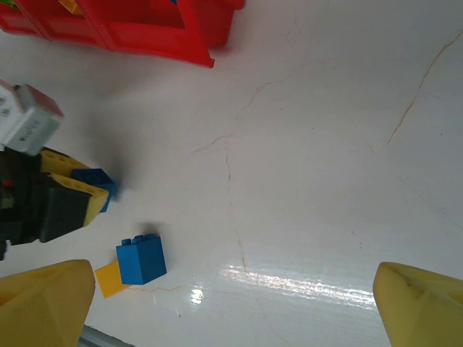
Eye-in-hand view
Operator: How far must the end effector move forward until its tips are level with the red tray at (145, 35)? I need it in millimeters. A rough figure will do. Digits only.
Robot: 193
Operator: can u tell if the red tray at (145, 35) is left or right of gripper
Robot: left
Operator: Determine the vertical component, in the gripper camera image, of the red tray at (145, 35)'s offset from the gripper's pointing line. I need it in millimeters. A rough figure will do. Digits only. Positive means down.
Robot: -70
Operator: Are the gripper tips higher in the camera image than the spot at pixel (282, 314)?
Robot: yes
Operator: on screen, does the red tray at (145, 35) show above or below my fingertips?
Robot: above
